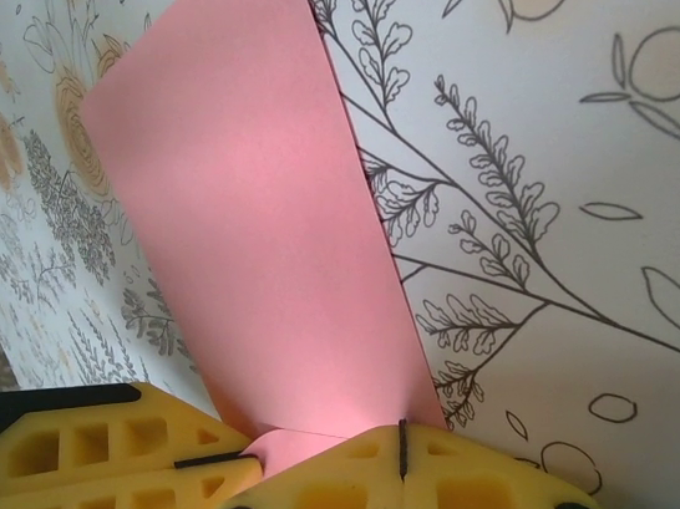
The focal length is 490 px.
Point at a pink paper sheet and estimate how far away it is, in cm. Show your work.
Pixel: (221, 132)
Opposite edges: (177, 2), (317, 433)
Apparent size = √((317 - 177)² + (433 - 2)²) = 453 px
Real size ≈ 10.0 cm
Distance = focal length × real size / apparent size = 490 × 10.0 / 453 = 10.8 cm
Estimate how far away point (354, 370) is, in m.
0.099
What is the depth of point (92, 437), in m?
0.124
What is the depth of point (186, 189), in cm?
12.0
